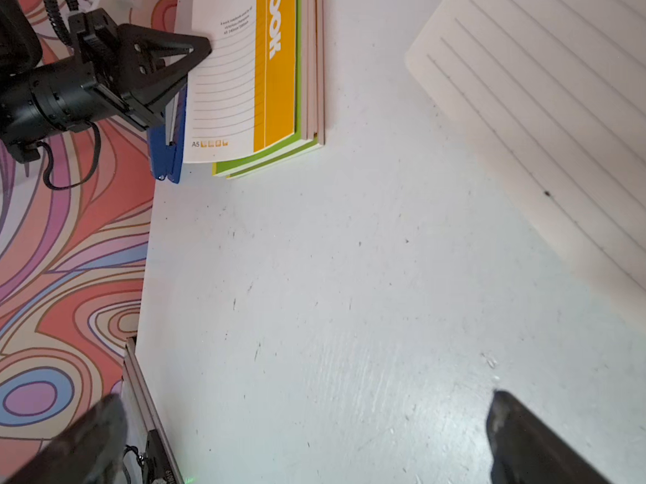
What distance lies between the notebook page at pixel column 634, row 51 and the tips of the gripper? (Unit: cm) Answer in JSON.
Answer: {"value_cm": 16.0}
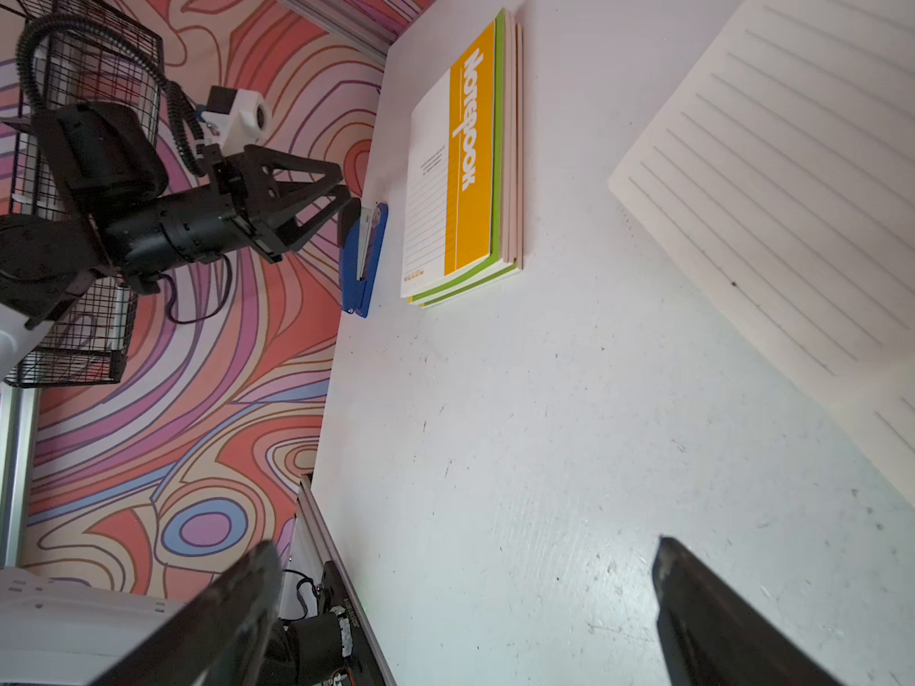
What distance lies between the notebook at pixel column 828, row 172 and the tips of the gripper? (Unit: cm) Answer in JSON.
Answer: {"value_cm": 20.1}
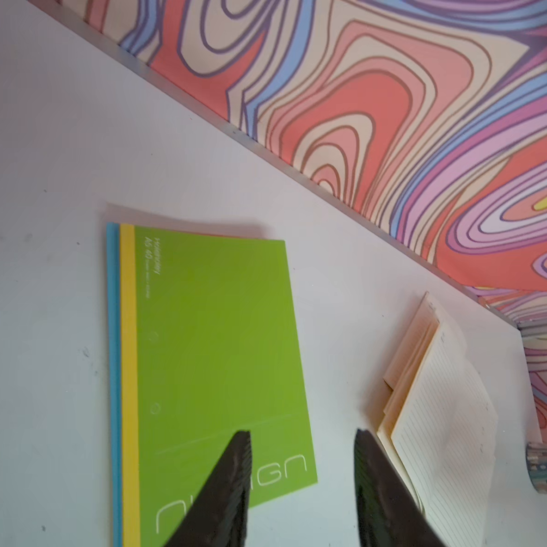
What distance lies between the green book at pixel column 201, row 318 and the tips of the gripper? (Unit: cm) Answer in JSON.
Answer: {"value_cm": 17.5}
